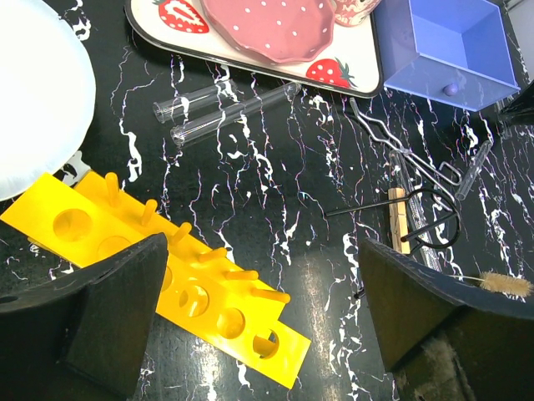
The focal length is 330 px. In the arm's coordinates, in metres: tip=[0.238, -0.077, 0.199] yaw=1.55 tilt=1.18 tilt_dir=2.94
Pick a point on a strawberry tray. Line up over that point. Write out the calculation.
Strawberry tray: pixel (175, 25)
Spot straight below the gripper: (187, 272)
Offset right in the image ≈ -0.038 m
Offset up in the image ≈ 0.277 m
Image right, in the arm's axes = (cos(yaw), sin(yaw)) = (cos(1.55), sin(1.55)) = (0.021, 1.000)
Image up, in the arm's axes = (-sin(yaw), cos(yaw)) = (-1.000, 0.021)
Move = offset right × image right + offset up × image up = -0.038 × (0.021, 1.000) + 0.277 × (-1.000, 0.021) = (-0.278, -0.032) m
Target = tip + move = (0.238, -0.077) + (-0.278, -0.032) = (-0.040, -0.109) m
Distance to move = √((-0.278)² + (-0.032)²) = 0.280 m
Lined up already (within 0.02 m)? 0.280 ≥ 0.02, so no
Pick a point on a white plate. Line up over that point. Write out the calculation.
White plate: pixel (47, 77)
Spot straight below the gripper: (187, 272)
Offset right in the image ≈ -0.141 m
Offset up in the image ≈ 0.161 m
Image right, in the arm's axes = (cos(yaw), sin(yaw)) = (cos(1.55), sin(1.55)) = (0.021, 1.000)
Image up, in the arm's axes = (-sin(yaw), cos(yaw)) = (-1.000, 0.021)
Move = offset right × image right + offset up × image up = -0.141 × (0.021, 1.000) + 0.161 × (-1.000, 0.021) = (-0.164, -0.138) m
Target = tip + move = (0.238, -0.077) + (-0.164, -0.138) = (0.074, -0.215) m
Distance to move = √((-0.164)² + (-0.138)²) = 0.214 m
Lined up already (within 0.02 m)? 0.214 ≥ 0.02, so no
